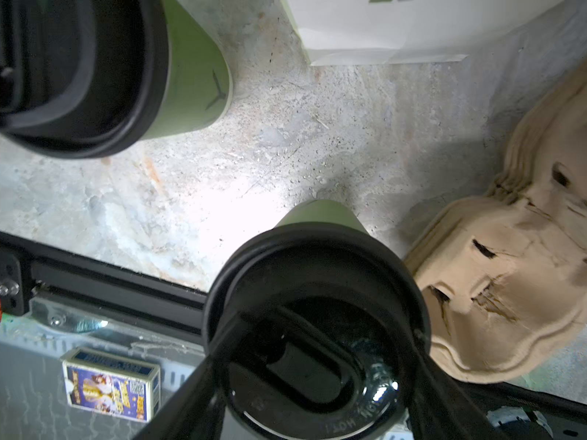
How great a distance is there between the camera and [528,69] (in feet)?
0.522

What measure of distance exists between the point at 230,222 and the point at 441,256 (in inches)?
6.64

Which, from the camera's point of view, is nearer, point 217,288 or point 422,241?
point 217,288

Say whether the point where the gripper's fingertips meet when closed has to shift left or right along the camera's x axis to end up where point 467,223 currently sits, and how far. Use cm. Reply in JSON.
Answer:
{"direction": "right", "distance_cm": 9.0}

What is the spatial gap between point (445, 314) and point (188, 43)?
0.224 metres

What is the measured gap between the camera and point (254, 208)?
0.725 feet

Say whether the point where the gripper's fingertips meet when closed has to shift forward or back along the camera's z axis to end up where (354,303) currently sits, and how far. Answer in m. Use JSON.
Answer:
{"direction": "back", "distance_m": 0.022}

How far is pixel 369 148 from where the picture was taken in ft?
0.629

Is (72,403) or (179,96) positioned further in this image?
(72,403)

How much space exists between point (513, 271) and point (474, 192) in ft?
0.206

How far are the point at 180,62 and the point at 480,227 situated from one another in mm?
167

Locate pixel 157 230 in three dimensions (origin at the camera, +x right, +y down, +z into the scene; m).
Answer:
(-0.124, 0.009, 0.242)

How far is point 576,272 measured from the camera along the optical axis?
0.448ft

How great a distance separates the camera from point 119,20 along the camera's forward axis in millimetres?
86

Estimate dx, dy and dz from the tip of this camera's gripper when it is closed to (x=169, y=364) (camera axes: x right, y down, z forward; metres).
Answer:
(-0.140, 0.096, 0.188)

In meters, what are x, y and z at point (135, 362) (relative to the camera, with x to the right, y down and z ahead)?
(-0.164, 0.141, 0.280)

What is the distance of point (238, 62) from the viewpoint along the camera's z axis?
0.190 meters

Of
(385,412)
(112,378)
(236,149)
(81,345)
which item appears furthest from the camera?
(81,345)

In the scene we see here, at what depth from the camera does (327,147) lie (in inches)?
7.75

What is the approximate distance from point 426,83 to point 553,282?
0.153 metres

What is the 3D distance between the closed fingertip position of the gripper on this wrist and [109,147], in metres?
0.111

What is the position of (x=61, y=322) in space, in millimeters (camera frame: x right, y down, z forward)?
(-239, 100, 282)

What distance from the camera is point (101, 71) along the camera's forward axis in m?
0.087

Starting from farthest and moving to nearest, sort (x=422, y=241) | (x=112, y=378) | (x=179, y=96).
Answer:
(x=112, y=378) → (x=422, y=241) → (x=179, y=96)

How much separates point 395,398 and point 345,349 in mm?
21

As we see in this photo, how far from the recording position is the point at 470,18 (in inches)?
3.87

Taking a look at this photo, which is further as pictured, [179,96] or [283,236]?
[179,96]
